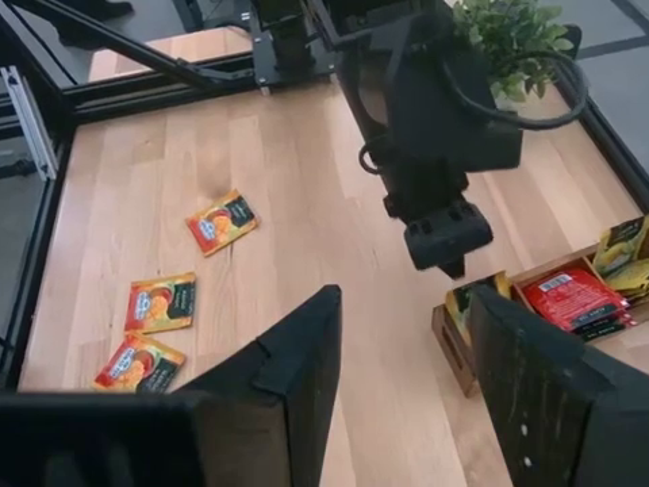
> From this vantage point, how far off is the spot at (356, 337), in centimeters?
It's roughly 45.5 cm from the lens.
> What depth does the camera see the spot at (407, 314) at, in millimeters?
Its depth is about 459 mm.
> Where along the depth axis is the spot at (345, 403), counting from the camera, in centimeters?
Looks like 42.1 cm.
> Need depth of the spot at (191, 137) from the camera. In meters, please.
I'd estimate 0.657 m.
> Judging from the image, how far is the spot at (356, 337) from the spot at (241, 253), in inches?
Straight line: 6.9 in.
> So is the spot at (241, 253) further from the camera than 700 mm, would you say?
no
